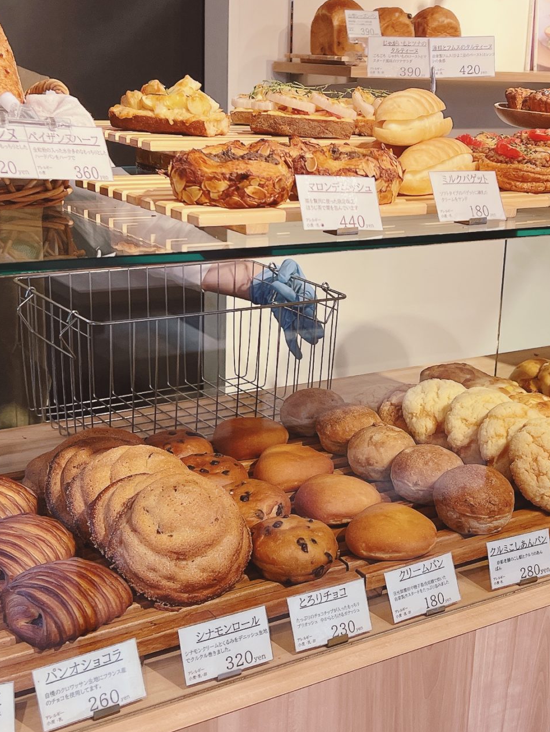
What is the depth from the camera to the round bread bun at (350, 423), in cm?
141.6
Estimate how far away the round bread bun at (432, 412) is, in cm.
141.9
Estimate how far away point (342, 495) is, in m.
1.267
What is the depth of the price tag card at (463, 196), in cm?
131.5
